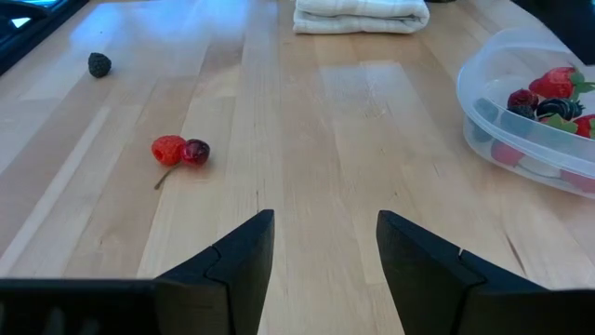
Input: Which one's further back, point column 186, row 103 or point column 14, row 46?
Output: Point column 14, row 46
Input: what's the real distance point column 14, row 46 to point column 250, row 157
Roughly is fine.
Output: 37 centimetres
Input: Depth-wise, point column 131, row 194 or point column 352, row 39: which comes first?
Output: Point column 131, row 194
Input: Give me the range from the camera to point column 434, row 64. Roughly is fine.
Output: 35 centimetres
